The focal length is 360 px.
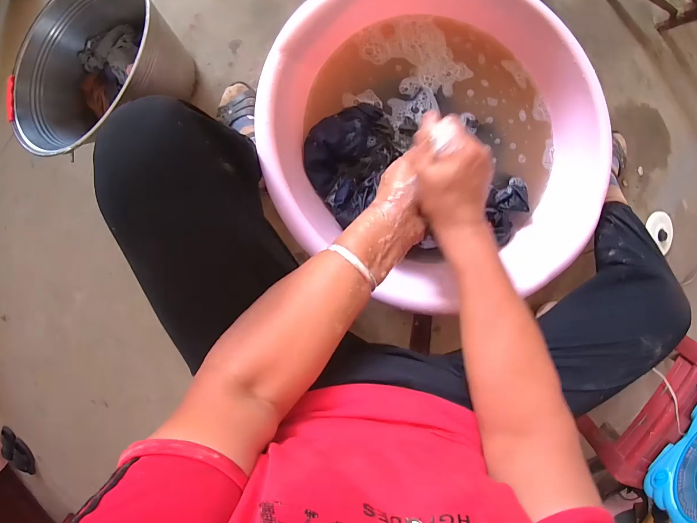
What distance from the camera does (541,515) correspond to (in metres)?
0.18

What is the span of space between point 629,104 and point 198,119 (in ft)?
3.13

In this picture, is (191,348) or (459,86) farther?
(459,86)

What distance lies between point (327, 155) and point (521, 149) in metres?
0.37

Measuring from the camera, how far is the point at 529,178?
611mm

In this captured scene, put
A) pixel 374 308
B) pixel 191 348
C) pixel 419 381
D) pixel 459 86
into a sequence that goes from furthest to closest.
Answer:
pixel 374 308
pixel 459 86
pixel 419 381
pixel 191 348

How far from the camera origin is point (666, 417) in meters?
0.51

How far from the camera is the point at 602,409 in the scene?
0.86 meters

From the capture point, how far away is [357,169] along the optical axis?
595 mm

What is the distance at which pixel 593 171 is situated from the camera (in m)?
0.50

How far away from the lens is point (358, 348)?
399 mm

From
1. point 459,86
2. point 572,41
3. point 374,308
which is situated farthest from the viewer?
point 374,308

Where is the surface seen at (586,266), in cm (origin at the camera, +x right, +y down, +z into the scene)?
(57.4, 1.0, 71.9)

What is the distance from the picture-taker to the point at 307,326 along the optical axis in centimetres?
29.8

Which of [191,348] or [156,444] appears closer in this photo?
[156,444]

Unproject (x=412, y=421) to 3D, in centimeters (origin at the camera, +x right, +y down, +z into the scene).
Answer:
(6.2, 15.5, 31.7)

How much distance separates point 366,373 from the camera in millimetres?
351

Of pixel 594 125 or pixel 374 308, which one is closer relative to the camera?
pixel 594 125

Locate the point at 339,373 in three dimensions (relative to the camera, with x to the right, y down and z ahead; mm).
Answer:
(-10, 116, 354)

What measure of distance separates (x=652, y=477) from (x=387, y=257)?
918 mm

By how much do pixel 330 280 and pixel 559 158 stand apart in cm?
53.6

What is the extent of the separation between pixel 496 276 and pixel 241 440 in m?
0.26

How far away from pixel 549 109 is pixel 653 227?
486mm
